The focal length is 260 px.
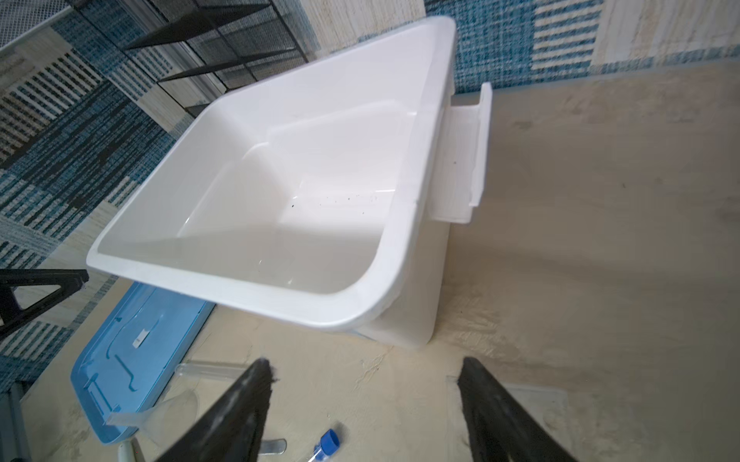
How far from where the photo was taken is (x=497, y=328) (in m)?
0.23

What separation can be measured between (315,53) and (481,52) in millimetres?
312

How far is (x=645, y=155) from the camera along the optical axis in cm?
25.6

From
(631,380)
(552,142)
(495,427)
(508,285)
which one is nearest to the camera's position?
(495,427)

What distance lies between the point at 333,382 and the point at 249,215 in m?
0.25

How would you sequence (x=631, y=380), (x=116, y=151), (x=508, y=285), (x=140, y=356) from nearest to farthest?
(x=631, y=380) < (x=508, y=285) < (x=140, y=356) < (x=116, y=151)

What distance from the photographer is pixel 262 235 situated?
15.87 inches

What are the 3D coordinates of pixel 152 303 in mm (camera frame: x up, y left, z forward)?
(-125, 377, 460)

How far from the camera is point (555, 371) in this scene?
20.0 cm

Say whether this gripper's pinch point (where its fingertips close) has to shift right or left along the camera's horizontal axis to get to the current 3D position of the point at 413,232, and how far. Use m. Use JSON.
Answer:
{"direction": "right", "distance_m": 0.021}

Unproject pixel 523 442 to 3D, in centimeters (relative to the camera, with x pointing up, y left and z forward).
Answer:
(-4.6, -3.6, 5.9)

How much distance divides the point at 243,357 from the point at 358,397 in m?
0.17

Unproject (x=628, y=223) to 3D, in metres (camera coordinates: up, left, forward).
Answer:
(0.004, -0.234, 0.231)

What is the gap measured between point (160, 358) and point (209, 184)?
0.25m

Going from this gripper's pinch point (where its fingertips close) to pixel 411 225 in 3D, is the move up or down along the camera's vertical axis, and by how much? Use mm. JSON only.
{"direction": "up", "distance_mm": 51}

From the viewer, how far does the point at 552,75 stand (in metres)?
0.38

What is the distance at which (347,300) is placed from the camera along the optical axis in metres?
0.10

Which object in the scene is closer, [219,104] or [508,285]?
[508,285]

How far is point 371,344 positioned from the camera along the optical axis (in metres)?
0.27

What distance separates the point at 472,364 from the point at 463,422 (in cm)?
16.1

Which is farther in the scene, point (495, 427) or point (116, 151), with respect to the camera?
point (116, 151)

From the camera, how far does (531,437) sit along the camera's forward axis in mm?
61

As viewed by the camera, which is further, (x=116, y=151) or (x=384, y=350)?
(x=116, y=151)

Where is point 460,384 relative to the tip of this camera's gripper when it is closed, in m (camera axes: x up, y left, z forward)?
(-0.002, -0.035, -0.002)

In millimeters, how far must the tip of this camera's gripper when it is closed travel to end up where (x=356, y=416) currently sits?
185

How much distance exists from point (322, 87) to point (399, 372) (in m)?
0.29

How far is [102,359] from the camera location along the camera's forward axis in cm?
43.4
